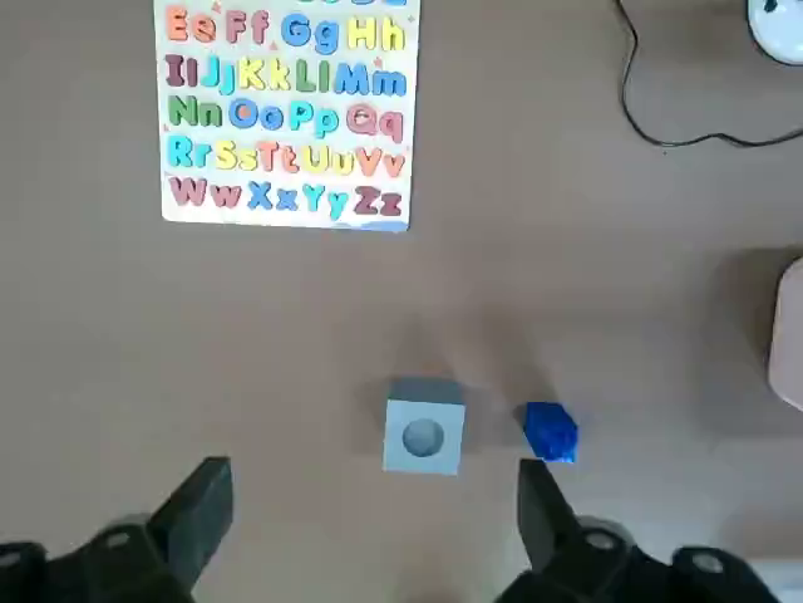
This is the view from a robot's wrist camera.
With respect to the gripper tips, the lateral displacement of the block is 1 inch right.
